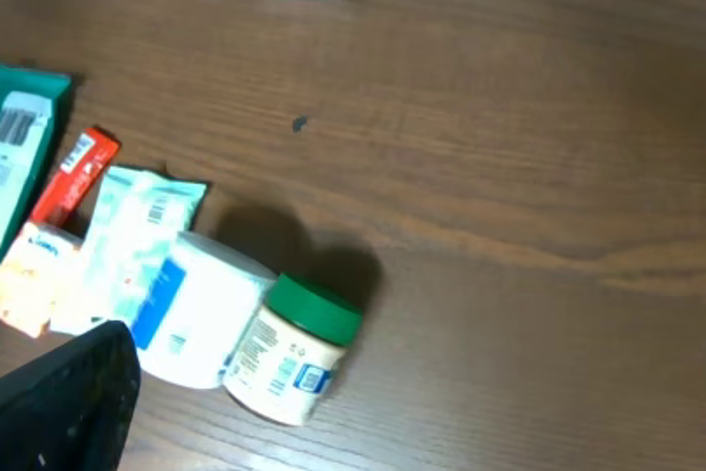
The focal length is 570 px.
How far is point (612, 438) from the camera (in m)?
0.397
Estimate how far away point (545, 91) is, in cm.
46.1
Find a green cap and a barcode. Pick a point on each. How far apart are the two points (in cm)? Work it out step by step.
Green cap: pixel (310, 309), depth ≈ 37.1 cm
Barcode: pixel (16, 119), depth ≈ 47.3 cm
Gap in the image plane ≈ 29.7 cm
Depth gap = 47.3 − 37.1 = 10.2 cm
Distance = √(gap in the image plane² + depth gap²) = √(29.7² + 10.2²) = 31.4 cm
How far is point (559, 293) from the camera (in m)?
0.423
